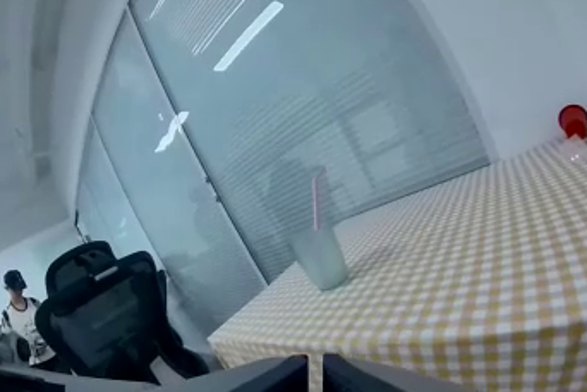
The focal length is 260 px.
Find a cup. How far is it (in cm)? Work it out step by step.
Position in the image: (316, 250)
Edges: (300, 265), (340, 251)
Size in the image = √((340 − 300)² + (265 − 251)²) = 42 px
Actual size ≈ 6.5 cm
Distance from the camera = focal length × actual size / size in the image = 260 × 6.5 / 42 = 40.2 cm
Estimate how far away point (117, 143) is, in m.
1.570
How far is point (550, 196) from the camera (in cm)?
28.4
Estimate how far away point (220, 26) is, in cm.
82.6
